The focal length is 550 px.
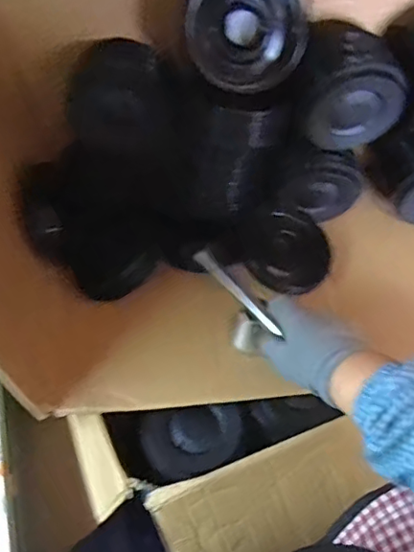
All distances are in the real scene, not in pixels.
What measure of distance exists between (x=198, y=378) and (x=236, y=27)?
389 mm

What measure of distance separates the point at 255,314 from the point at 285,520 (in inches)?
9.10

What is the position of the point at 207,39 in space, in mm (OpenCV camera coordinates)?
(1, -249, 604)

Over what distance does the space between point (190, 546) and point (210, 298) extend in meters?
0.293

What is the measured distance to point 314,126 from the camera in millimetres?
659

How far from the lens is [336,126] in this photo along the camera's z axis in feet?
2.153

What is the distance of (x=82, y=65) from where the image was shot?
2.155ft

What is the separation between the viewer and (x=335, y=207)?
722 millimetres

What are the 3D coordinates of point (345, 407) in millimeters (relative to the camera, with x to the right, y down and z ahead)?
(121, 115, 474)

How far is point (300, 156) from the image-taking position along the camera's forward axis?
2.238ft

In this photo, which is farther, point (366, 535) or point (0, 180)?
point (0, 180)

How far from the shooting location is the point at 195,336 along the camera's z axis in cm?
68.6

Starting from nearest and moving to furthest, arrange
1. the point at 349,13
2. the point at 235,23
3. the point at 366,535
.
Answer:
the point at 366,535 → the point at 235,23 → the point at 349,13

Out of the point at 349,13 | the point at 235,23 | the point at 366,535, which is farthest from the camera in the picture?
the point at 349,13

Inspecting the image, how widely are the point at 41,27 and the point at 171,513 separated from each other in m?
0.543

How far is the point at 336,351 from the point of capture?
0.503 metres

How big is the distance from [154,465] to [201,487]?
0.065m

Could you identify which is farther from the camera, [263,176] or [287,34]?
[263,176]

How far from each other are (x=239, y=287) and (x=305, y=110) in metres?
0.216

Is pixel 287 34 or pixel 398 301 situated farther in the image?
pixel 398 301

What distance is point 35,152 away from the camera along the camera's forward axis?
67.0 cm

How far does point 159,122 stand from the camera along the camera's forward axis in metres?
0.694

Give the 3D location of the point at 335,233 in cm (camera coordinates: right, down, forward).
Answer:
(17.0, -5.6, 72.9)
